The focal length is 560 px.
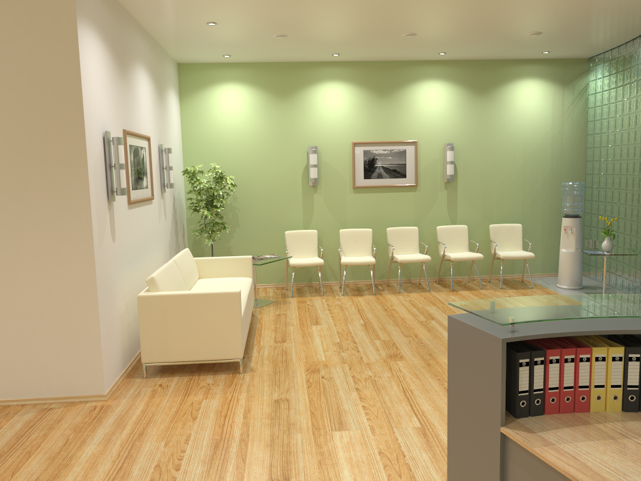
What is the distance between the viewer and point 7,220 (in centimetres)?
416

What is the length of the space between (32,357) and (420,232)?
19.0 feet

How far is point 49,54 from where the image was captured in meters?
4.04

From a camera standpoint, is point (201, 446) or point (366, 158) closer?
point (201, 446)

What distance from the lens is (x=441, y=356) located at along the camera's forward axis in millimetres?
5214

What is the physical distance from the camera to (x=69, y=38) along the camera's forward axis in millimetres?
4040

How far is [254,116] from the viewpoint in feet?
26.9

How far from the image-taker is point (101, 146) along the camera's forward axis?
14.7 ft

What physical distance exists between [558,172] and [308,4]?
5.16 metres

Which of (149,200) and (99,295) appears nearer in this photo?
(99,295)

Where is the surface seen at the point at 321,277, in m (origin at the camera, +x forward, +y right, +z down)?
(7.93, 0.01, 0.53)

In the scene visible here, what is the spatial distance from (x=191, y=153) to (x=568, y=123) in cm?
574

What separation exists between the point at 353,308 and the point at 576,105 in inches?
189

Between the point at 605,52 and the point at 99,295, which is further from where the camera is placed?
the point at 605,52

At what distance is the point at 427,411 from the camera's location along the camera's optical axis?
4.03 m

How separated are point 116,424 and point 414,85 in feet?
20.8

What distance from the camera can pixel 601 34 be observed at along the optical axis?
6.89 meters

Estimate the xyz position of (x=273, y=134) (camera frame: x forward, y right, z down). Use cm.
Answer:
(825, -70, -157)

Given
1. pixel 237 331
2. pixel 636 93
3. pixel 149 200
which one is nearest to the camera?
pixel 237 331

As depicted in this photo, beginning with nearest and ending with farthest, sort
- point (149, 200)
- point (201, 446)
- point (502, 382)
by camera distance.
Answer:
point (502, 382) → point (201, 446) → point (149, 200)

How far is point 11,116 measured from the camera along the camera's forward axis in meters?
4.08

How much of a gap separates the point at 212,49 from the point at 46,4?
3324 millimetres

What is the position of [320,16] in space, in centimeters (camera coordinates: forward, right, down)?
(579, 0, -234)
